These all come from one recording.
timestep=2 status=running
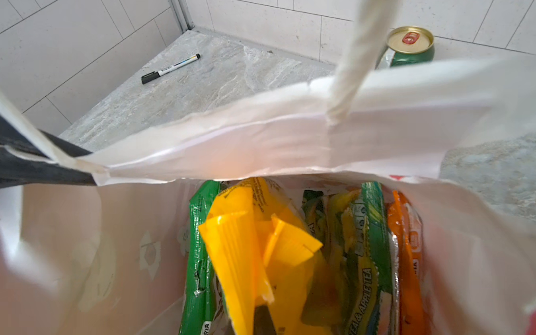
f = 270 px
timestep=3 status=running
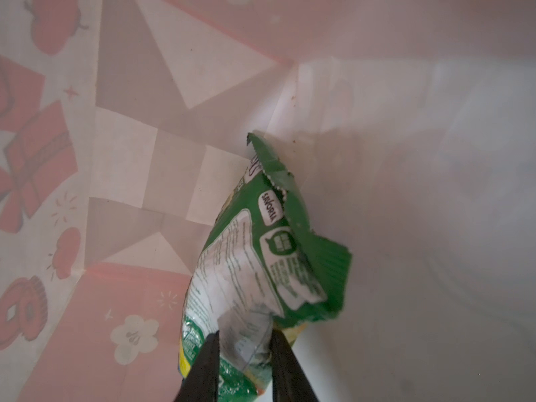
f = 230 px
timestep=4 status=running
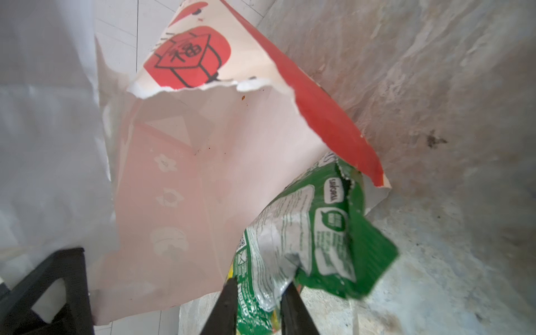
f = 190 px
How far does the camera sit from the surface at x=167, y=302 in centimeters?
17.1

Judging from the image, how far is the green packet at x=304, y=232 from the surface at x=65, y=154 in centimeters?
11.6

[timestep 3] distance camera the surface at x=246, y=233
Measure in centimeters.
9.2

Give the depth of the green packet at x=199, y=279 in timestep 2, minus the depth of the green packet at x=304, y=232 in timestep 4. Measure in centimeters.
10.0

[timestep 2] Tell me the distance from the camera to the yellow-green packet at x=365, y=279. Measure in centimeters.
19.8

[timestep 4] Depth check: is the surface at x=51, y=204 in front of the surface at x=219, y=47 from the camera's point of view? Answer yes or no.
no

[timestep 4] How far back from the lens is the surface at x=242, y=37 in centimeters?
8.0

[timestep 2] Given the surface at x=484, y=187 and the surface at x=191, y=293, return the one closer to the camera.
surface at x=191, y=293

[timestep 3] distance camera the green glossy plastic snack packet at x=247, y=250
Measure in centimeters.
8.7

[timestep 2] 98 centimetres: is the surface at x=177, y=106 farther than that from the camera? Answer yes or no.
no

